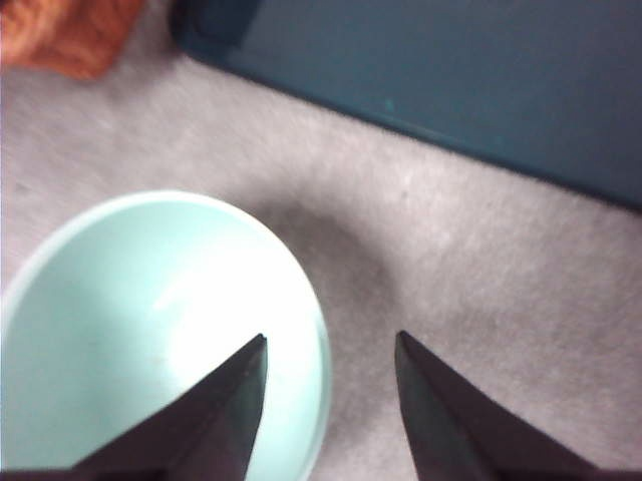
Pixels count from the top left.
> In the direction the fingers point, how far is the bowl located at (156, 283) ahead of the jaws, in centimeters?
7.5
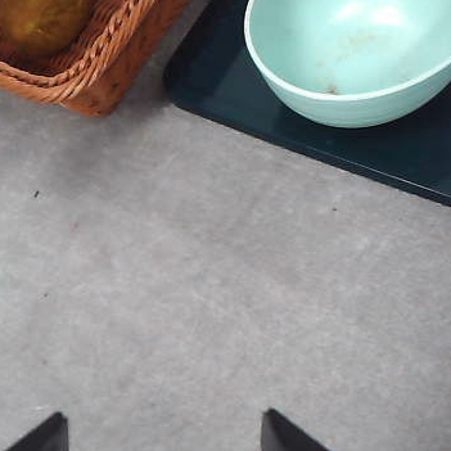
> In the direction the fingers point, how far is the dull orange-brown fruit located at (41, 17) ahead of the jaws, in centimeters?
32.3
